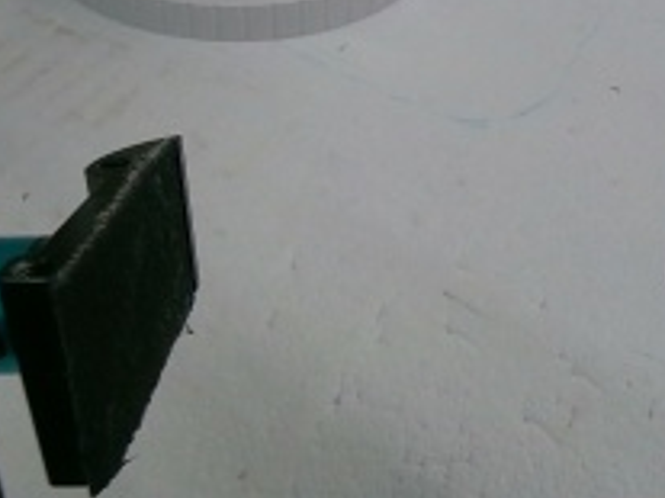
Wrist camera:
Check whether the distance from the camera to the surface at <165, 473> is below 10 inches.

Yep

The surface at <499, 1> and the surface at <165, 473>: distance? Report lengths in inches. Tell me briefly.

Just about 8.6 inches.

camera distance: the surface at <203, 168> less than the surface at <499, 1>?

Yep

For this image, determine the depth of the surface at <4, 85>. Report lengths in inches. Tell me briefly.

Estimated at 9.3 inches.

What's the distance from my viewpoint to the surface at <171, 335>? Report lengths in inches. Answer in a sentence.

The camera is 4.1 inches from the surface at <171, 335>.

What is the depth value of the surface at <187, 88>? Report lengths in inches. Tell me briefly.

Roughly 9.4 inches from the viewpoint.

Is the surface at <470, 114> in excess of 4 inches from the lens?

Yep

